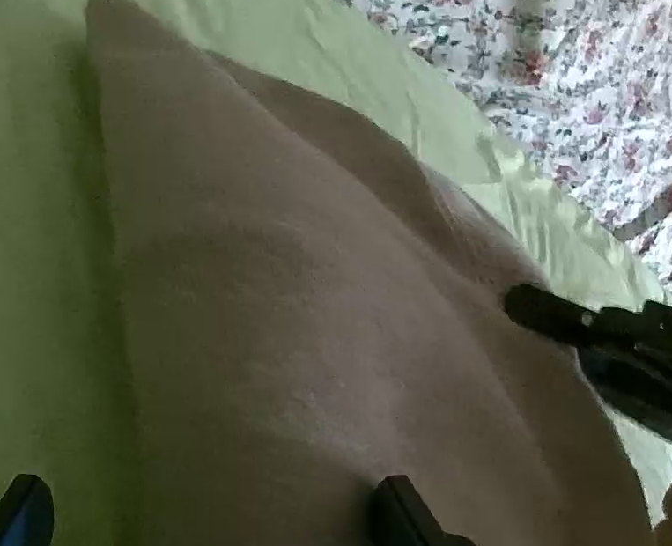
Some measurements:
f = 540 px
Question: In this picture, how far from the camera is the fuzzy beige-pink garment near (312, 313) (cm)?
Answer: approx. 14.2cm

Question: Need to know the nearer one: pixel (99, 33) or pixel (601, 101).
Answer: pixel (99, 33)

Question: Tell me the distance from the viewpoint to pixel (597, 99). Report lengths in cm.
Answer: approx. 67.6cm

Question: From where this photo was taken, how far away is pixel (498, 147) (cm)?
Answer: approx. 62.8cm

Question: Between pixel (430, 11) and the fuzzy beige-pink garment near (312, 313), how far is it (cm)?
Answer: approx. 52.7cm

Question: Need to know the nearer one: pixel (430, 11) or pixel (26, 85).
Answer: pixel (26, 85)

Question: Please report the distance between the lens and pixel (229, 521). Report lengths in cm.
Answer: approx. 10.6cm

